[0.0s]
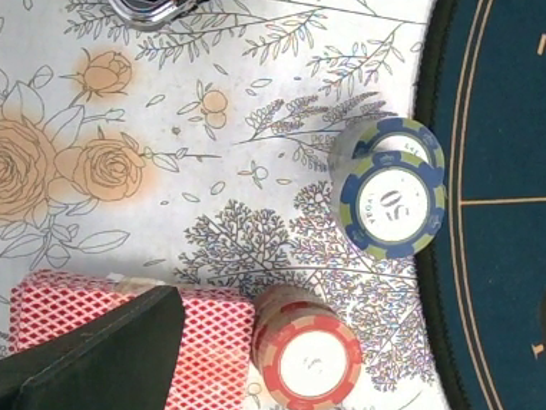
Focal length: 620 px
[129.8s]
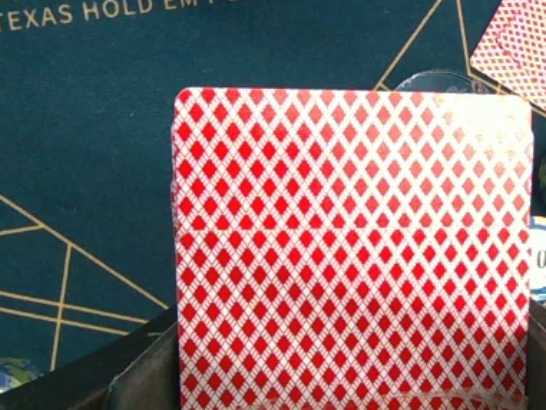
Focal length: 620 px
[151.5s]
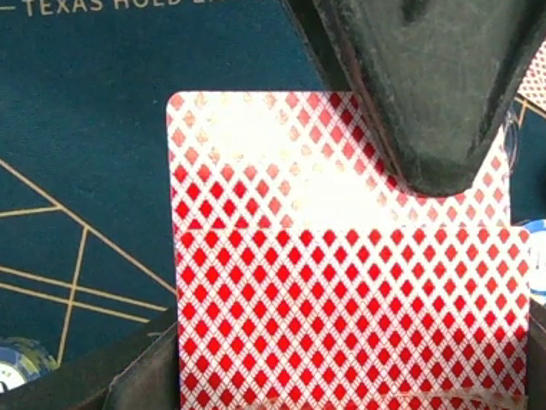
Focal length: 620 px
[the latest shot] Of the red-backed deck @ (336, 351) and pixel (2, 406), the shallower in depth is pixel (2, 406).
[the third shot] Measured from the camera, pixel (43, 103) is 29.8 cm away.
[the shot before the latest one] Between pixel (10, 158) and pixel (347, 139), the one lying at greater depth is pixel (10, 158).
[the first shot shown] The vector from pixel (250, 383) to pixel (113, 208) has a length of 9.9 cm.
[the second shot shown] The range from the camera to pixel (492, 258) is 10.5 cm.
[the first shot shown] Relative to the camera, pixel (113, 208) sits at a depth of 27.4 cm.
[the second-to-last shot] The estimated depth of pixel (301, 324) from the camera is 10.6 cm.
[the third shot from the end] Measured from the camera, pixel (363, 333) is 29.2 cm away.
